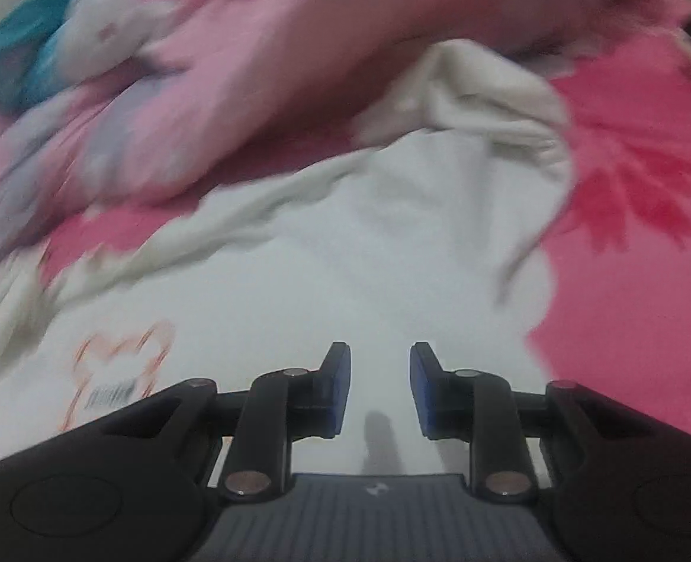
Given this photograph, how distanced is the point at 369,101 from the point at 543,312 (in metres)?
0.30

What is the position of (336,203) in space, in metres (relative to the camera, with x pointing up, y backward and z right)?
(0.061, -0.345, -0.007)

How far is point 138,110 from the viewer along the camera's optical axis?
512mm

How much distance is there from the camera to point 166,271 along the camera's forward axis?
1.226 feet

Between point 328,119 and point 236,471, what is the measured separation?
1.377ft

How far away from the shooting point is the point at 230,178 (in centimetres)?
43.6

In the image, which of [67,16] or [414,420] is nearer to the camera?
[414,420]

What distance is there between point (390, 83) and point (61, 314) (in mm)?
416

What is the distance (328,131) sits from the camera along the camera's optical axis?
0.44m

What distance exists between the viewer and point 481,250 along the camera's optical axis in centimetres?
25.4

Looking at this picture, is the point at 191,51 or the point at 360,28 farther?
the point at 191,51

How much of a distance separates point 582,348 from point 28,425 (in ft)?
1.35

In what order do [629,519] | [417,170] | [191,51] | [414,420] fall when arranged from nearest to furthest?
[629,519], [414,420], [417,170], [191,51]

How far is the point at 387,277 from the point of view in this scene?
0.889 ft

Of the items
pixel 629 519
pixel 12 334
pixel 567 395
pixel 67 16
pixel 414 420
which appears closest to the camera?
pixel 629 519

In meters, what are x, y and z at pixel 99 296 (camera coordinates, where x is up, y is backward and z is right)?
(-0.018, -0.388, -0.243)

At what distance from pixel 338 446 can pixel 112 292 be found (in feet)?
0.95

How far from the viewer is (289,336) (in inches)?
10.59

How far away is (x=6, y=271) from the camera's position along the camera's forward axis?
47.5 cm

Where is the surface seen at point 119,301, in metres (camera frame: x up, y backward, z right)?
(-0.021, -0.370, -0.209)

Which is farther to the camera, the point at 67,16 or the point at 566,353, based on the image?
the point at 67,16

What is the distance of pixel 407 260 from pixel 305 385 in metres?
0.18

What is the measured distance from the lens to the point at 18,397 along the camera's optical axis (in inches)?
12.75
